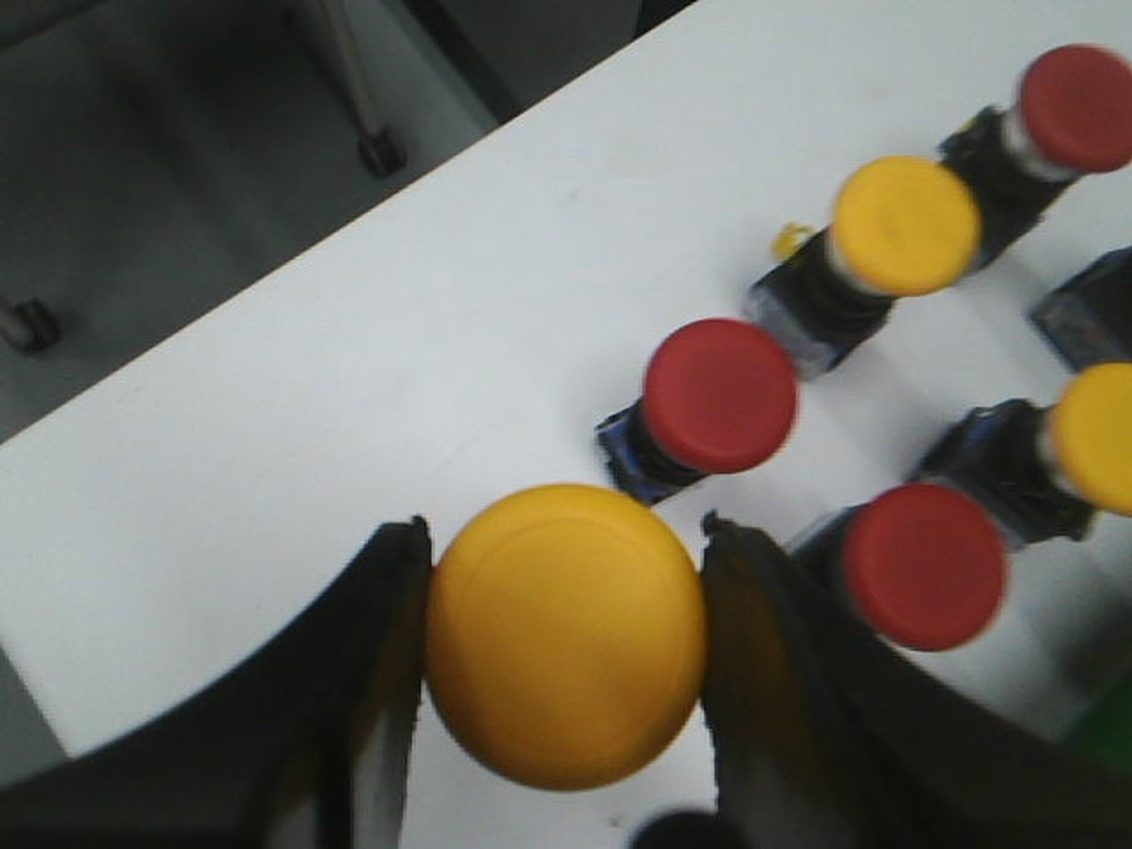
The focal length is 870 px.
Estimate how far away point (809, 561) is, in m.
0.236
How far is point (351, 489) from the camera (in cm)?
26.5
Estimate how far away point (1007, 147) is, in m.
0.249
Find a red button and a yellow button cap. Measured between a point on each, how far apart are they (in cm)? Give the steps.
Red button: at (720, 384), depth ≈ 20.5 cm
Yellow button cap: at (1090, 420), depth ≈ 21.2 cm
Gap in the image plane ≈ 9.1 cm
Depth gap = 21.2 - 20.5 = 0.7 cm
Distance = √(gap in the image plane² + depth gap²) = √(9.1² + 0.7²) = 9.1 cm
